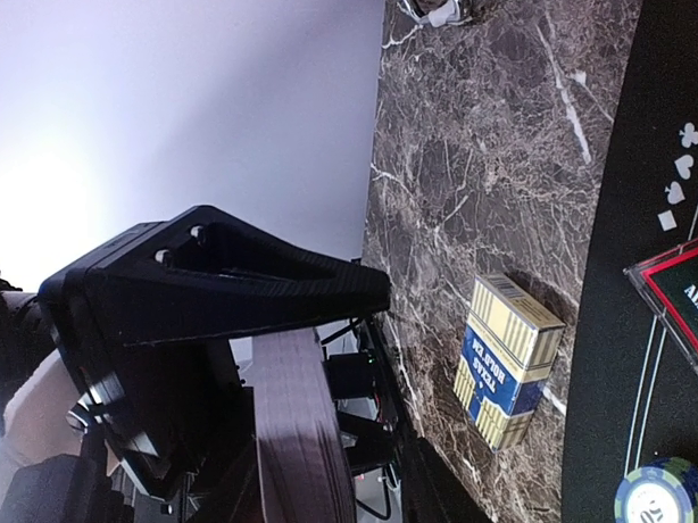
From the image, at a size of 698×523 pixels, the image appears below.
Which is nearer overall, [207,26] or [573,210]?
[573,210]

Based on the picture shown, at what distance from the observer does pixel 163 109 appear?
18.28 inches

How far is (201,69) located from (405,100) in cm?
27.7

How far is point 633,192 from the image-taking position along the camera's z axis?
0.127m

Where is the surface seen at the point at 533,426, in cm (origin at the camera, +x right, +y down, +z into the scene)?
(10.9, 9.7, 19.7)

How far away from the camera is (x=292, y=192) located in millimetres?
577

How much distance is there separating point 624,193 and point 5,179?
0.743m

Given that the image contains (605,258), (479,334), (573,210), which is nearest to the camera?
(605,258)

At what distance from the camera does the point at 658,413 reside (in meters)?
0.112

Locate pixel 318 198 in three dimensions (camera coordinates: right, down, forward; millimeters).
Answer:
(-46, -96, 589)

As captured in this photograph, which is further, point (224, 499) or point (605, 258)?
point (605, 258)

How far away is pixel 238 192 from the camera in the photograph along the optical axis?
0.558m

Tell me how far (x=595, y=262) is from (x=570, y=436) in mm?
89

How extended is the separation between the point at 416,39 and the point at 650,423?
36.1cm

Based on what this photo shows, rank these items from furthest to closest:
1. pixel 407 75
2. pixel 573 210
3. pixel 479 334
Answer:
pixel 407 75 > pixel 479 334 > pixel 573 210

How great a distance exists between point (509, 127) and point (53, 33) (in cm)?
57.3

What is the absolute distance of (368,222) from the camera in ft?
1.812

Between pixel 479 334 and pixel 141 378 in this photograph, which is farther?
pixel 479 334

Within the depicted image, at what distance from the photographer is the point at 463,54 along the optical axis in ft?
0.834

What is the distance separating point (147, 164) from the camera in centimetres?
50.1

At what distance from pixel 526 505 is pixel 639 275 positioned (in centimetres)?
16.3

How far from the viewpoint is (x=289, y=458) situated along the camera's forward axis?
6.8cm

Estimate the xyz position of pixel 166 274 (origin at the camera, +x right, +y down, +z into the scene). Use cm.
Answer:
(-4.7, 0.3, 9.2)
